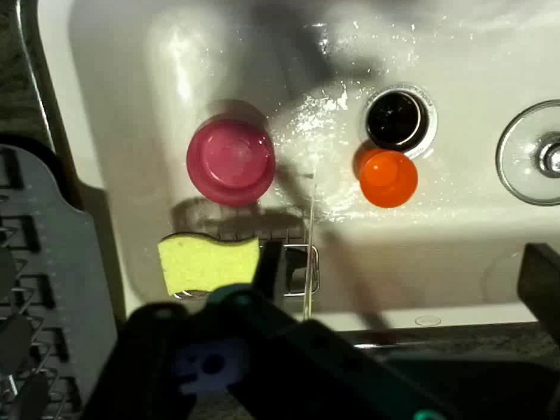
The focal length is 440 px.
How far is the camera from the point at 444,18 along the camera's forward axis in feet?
1.84

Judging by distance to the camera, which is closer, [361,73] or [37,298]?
[37,298]

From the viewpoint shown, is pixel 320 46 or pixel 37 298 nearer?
pixel 37 298

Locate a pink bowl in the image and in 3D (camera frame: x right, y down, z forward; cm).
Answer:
[231,162], at (-6.7, -6.7, 62.3)

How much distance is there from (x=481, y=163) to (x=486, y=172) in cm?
1.7

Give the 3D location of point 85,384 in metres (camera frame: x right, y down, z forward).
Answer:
(-0.208, 0.187, 0.491)

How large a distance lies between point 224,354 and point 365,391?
0.05 meters

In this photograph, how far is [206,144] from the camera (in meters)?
0.61

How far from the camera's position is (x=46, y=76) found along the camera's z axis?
0.42m

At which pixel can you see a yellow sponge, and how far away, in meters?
[206,264], 0.521 meters

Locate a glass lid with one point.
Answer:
[553, 152]

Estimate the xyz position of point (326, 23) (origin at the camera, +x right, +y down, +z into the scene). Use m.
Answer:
(0.062, -0.245, 0.573)

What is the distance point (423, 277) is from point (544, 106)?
0.30 meters

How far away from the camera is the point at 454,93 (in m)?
0.60

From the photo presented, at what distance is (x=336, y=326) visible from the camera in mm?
512

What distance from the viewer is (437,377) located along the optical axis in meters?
0.09

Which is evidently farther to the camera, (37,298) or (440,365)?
(37,298)

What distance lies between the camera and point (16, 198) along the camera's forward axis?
0.42m

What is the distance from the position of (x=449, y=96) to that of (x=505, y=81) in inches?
3.07

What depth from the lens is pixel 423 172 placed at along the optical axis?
25.16 inches
